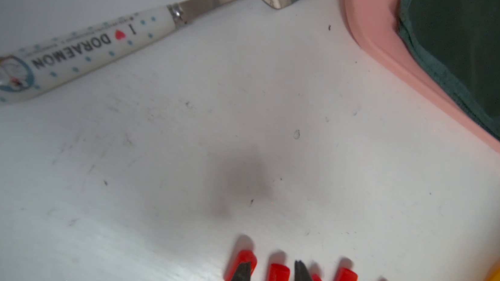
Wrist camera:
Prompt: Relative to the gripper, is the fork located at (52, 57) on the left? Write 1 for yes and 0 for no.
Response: 1

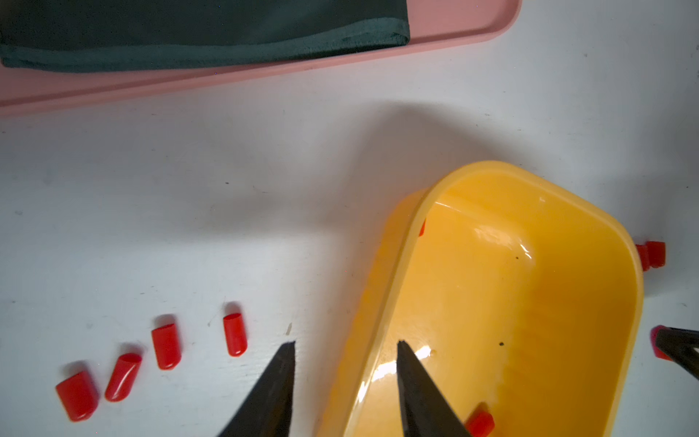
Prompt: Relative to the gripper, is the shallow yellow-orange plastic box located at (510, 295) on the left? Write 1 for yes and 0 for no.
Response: 0

